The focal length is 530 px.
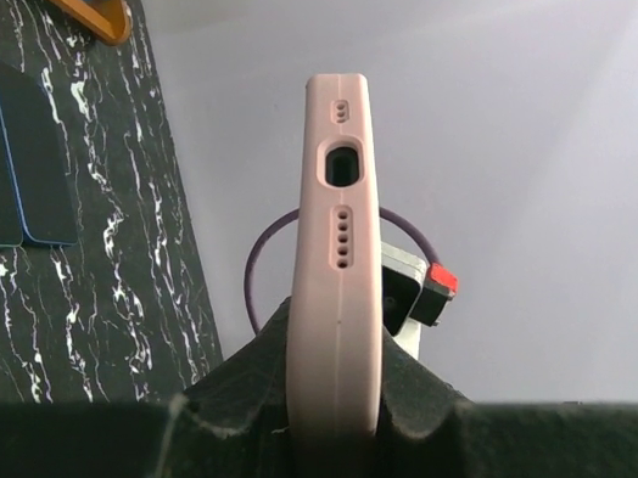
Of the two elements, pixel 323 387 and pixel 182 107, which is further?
pixel 182 107

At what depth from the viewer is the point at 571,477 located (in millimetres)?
31

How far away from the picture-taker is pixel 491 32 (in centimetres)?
74.6

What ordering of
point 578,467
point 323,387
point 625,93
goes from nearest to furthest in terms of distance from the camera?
point 578,467 < point 323,387 < point 625,93

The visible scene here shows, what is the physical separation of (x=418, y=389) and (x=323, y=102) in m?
0.05

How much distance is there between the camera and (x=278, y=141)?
792 mm

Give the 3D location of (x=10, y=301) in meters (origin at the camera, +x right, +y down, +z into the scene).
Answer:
(-0.216, 0.044, 0.372)

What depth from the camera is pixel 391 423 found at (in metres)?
0.07

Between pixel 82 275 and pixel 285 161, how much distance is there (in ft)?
1.28

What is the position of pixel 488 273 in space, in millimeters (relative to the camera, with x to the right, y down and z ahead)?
(247, 49, 753)

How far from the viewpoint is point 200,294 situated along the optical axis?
2.424ft

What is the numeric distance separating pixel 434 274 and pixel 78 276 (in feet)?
1.06

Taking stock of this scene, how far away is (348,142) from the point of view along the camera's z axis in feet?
0.29

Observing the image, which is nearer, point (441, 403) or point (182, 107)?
point (441, 403)

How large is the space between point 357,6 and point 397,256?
0.61 meters

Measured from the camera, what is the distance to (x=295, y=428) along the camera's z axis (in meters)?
0.07

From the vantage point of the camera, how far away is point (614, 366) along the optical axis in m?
0.73

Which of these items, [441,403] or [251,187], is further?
[251,187]

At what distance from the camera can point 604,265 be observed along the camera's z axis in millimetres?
730

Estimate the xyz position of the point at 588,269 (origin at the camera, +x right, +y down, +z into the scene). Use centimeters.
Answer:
(38.5, 4.3, 73.3)

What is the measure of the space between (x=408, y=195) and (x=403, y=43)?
0.724 ft

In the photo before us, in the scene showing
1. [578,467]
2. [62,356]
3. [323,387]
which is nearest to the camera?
[578,467]

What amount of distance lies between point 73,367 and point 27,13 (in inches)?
12.49
